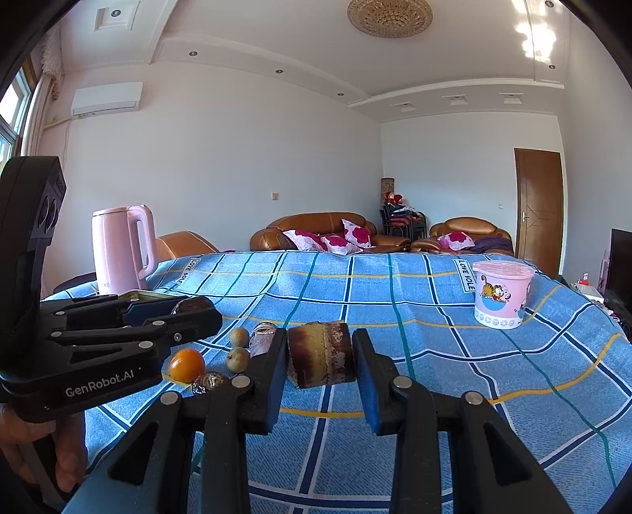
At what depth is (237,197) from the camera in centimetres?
253.9

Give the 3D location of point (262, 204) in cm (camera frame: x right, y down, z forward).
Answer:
(-68.0, -81.1, 278.0)

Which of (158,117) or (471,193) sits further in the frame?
(471,193)

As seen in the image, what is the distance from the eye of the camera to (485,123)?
2.802m

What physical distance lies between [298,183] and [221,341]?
309.4 cm

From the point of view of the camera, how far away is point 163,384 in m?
0.192

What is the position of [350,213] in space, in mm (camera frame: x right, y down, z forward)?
(480, -884, 3576)

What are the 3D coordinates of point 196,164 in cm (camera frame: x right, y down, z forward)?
(-128.2, -113.1, 214.1)

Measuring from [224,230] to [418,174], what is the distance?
3453 millimetres

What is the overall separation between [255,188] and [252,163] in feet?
0.990

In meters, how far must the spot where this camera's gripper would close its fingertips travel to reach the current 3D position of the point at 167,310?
0.112

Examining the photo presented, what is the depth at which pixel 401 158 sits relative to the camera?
406.8 centimetres

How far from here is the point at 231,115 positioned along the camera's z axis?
2.269m

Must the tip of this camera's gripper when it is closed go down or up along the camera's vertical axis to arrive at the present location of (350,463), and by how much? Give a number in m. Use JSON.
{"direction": "down", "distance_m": 0.088}

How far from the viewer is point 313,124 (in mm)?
3114

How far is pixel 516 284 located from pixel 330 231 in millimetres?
2910

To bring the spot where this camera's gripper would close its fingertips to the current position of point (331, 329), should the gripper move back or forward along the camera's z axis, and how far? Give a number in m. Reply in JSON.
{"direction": "back", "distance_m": 0.019}

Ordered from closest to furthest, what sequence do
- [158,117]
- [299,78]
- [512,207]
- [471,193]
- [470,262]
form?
[470,262] → [158,117] → [299,78] → [512,207] → [471,193]

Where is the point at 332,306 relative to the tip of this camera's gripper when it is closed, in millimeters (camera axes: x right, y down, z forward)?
(21, 18, 259)

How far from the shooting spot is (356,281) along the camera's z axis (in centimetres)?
44.7

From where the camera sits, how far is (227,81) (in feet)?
6.882

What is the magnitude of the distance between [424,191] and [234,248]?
3343 millimetres

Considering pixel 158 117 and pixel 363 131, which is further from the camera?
pixel 363 131

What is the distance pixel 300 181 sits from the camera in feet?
10.237

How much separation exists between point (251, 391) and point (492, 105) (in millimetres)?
4589

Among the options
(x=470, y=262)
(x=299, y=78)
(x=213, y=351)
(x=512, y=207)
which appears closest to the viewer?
(x=213, y=351)

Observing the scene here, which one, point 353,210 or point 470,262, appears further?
point 353,210
